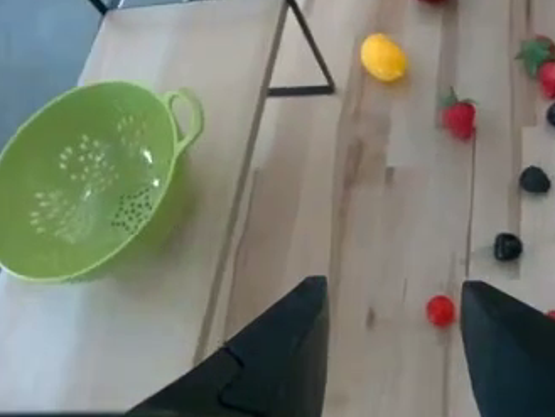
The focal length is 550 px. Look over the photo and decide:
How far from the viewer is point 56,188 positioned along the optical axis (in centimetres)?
44.2

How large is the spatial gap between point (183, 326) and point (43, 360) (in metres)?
0.11

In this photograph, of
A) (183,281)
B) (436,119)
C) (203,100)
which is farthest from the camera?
(436,119)

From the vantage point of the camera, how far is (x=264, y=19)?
0.49m

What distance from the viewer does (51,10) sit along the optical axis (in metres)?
2.42

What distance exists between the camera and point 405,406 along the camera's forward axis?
0.45 m

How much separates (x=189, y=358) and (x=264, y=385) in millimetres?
326

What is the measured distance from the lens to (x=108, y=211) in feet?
1.45

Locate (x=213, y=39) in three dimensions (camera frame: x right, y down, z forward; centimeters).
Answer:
(-5.6, -15.2, 50.3)

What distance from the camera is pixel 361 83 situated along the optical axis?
60.5 centimetres

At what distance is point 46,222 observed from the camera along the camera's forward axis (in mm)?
427

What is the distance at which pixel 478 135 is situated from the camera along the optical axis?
0.53 m

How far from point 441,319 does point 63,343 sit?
0.965 ft

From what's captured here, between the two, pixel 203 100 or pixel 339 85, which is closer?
pixel 203 100

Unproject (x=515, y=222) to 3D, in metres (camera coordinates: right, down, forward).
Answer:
(0.217, 0.012, 0.476)

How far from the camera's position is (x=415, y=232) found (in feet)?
1.67

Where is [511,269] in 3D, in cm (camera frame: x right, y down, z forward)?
(20.7, 5.4, 45.9)

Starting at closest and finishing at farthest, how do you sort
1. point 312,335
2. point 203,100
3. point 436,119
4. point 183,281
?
point 312,335
point 183,281
point 203,100
point 436,119

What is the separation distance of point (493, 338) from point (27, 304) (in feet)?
1.42

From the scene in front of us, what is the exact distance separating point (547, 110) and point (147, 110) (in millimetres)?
366

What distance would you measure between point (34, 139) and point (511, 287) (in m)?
0.40

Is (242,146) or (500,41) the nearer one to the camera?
(242,146)

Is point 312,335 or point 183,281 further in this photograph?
point 183,281
